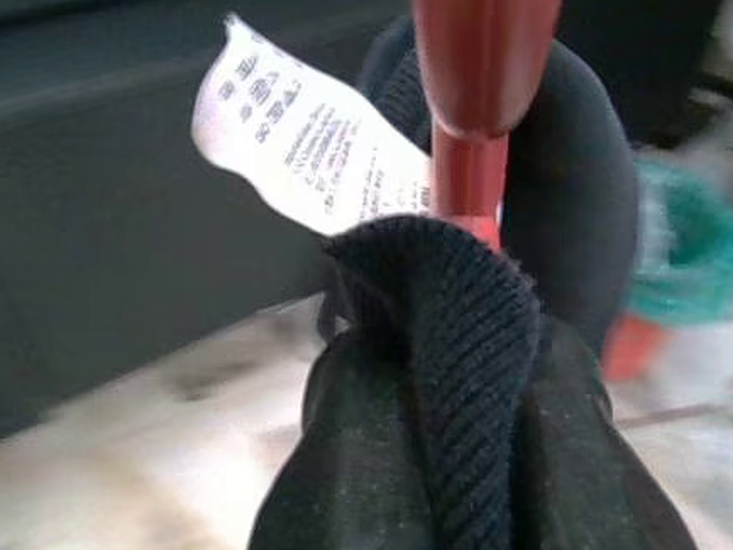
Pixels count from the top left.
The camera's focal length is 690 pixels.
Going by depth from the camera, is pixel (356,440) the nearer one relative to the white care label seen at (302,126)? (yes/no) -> yes
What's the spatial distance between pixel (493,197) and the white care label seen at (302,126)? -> approx 4.1 centimeters
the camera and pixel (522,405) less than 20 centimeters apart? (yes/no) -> yes
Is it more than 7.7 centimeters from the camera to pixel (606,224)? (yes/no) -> yes
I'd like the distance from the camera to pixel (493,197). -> The camera is 8.2 centimeters from pixel (493,197).
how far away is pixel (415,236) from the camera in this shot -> I'd estimate 7.2 centimeters.
